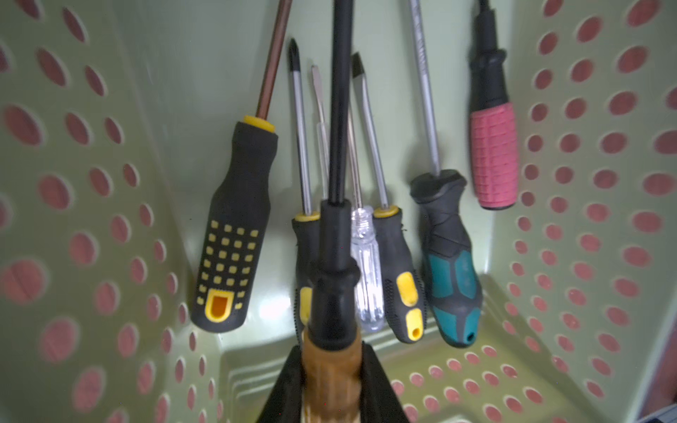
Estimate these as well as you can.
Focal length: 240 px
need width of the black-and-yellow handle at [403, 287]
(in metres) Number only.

0.020

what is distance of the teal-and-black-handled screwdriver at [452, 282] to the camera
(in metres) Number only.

0.135

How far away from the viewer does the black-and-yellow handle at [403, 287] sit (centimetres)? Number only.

13.5

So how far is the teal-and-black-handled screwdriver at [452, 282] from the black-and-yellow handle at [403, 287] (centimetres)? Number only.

2.8

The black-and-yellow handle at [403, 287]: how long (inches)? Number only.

3.1

